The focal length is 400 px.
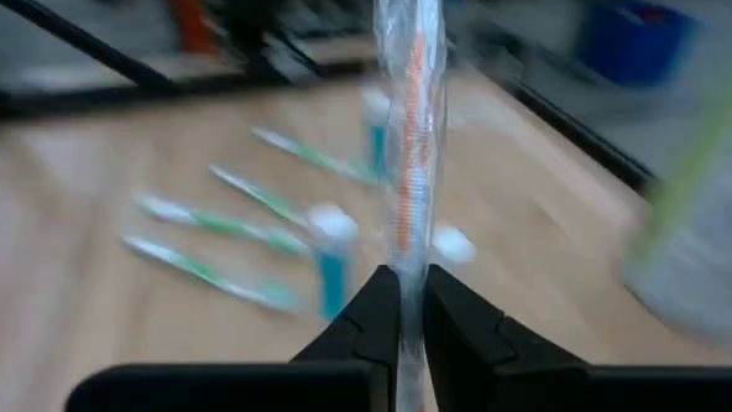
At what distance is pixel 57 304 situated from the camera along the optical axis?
1.024ft

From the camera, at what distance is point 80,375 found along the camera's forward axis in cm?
26.8

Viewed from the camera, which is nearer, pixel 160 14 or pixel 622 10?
pixel 160 14

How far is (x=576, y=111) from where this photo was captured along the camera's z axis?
7.978 ft

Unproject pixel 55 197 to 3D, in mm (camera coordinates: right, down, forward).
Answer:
(-327, -9, 417)

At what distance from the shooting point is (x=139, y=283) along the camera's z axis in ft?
1.08

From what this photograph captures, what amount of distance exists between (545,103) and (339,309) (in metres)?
0.43

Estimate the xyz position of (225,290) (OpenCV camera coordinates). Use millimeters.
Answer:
(-114, 68, 322)

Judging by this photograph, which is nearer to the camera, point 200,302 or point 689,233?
point 689,233

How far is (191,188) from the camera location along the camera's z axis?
16.87 inches

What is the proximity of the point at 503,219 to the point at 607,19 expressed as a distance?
2977 mm

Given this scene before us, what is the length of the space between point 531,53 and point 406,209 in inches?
141.61

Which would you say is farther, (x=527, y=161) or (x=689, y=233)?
(x=527, y=161)

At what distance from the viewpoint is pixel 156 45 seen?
2.58 metres

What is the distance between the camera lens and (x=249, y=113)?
56.2cm

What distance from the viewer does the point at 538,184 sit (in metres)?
0.43

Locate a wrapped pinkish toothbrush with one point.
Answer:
[409, 135]

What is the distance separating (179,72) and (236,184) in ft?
0.98
